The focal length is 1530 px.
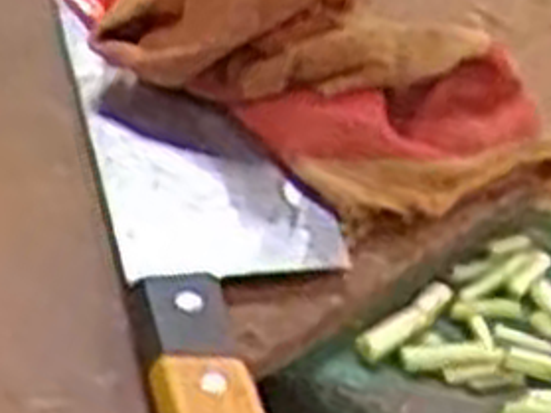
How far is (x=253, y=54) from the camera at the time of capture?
483 millimetres

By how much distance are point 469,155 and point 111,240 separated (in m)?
0.117

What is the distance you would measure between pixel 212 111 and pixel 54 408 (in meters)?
0.133

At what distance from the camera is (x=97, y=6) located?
0.531m

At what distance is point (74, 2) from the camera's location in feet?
1.772

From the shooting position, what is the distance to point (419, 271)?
46.5cm

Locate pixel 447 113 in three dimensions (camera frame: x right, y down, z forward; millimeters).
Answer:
(55, -30, 493)

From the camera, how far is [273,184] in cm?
47.3

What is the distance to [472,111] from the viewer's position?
1.630 feet

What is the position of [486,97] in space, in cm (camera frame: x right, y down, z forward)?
(6.9, -3.5, 50.2)

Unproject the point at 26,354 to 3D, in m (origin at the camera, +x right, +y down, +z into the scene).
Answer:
(-0.068, 0.040, 0.413)

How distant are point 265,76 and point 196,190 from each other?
47 millimetres

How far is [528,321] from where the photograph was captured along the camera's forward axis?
0.462m

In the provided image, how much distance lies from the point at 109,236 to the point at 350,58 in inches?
3.84

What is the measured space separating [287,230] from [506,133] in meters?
0.086

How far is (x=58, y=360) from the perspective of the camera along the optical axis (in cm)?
41.3

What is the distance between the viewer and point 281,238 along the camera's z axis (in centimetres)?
45.3
